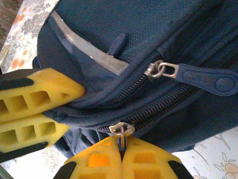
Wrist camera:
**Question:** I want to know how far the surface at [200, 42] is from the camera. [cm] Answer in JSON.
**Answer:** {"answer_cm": 9.0}

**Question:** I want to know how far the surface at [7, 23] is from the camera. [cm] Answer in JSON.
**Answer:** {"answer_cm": 61.8}

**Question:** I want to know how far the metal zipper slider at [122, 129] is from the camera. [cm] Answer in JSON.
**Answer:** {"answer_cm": 7.8}

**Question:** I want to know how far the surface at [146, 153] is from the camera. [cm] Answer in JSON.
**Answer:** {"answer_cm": 7.1}

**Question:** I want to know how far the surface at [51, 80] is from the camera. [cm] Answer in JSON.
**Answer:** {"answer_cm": 9.6}

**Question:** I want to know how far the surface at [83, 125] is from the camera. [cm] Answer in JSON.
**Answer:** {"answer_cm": 9.4}

